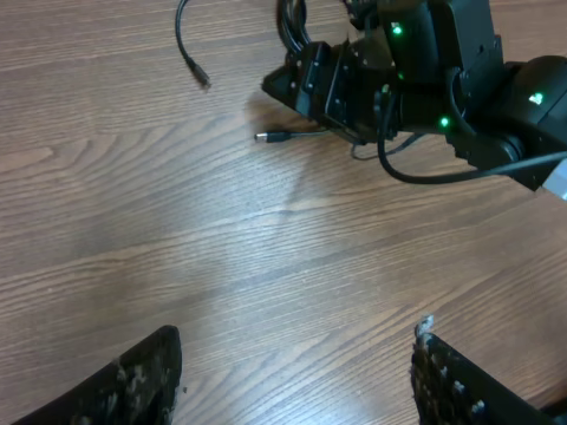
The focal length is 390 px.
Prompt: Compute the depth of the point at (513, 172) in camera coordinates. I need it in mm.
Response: 267 millimetres

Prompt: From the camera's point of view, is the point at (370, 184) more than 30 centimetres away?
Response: yep

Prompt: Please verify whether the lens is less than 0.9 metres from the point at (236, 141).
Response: yep

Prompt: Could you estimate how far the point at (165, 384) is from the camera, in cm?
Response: 8.6 centimetres

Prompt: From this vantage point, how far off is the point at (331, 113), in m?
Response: 0.353 metres

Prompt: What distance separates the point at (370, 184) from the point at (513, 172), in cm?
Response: 22.8 centimetres

